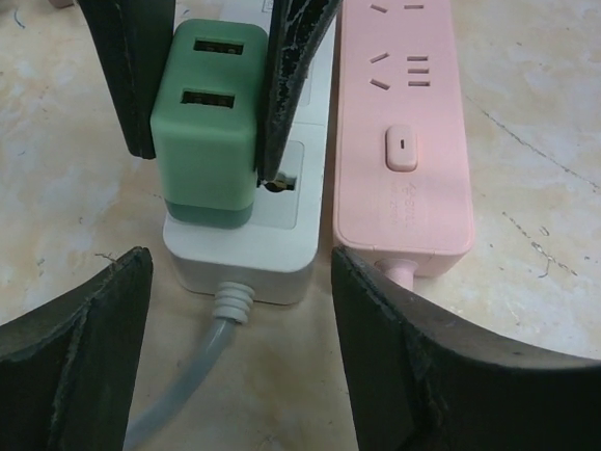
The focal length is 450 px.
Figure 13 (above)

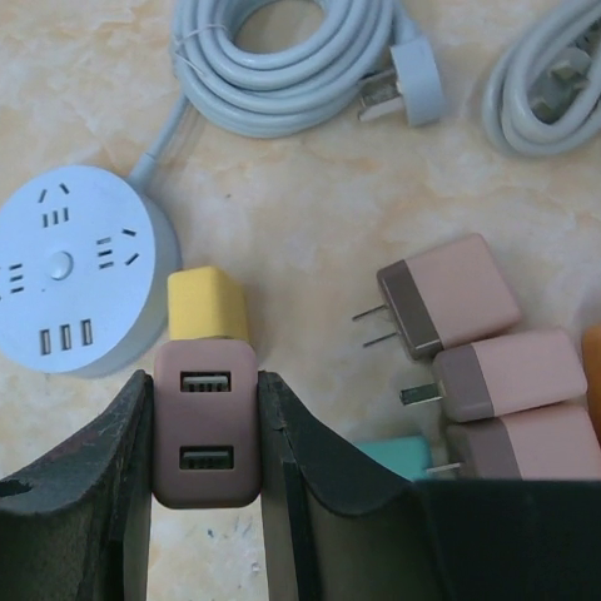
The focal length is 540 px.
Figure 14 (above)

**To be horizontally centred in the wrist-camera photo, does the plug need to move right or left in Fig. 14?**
left

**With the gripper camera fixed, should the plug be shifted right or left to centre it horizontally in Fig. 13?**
right

